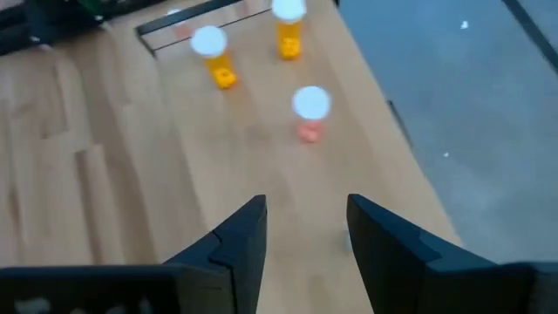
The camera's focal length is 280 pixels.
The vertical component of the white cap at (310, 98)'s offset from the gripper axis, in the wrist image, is 2 centimeters up.
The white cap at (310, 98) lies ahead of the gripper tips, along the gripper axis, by 11 centimeters.
